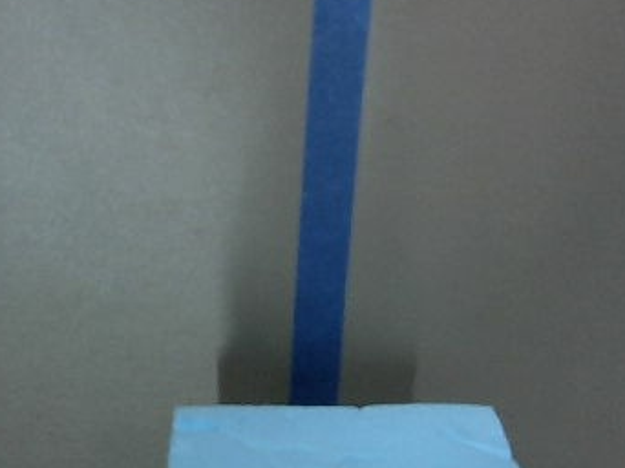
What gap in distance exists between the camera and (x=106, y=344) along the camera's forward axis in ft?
0.566

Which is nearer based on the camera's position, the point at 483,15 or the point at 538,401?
the point at 483,15

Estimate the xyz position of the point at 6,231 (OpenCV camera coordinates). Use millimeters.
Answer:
(-60, -1, 165)

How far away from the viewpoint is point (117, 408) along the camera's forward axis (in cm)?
17.7

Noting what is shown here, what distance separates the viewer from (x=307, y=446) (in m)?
0.141

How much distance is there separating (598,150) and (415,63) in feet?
0.122

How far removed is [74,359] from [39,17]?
0.225ft

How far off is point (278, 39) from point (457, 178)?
4.2 cm

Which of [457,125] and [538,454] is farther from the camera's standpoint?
[538,454]

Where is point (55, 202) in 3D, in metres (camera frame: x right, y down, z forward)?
(-0.050, -0.006, 0.163)

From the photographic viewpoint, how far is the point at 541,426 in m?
0.177

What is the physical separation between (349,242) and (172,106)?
4.2 cm

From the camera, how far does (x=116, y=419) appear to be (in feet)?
0.585

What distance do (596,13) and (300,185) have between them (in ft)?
0.196

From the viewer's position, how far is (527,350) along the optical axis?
171 millimetres

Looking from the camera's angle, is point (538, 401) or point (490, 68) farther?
point (538, 401)

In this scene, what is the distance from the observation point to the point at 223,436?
0.143 meters

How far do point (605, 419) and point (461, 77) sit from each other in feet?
0.253

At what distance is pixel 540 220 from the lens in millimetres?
163

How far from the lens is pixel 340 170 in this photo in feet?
0.525

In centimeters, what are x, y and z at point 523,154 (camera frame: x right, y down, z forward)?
(3.9, -1.5, 15.9)
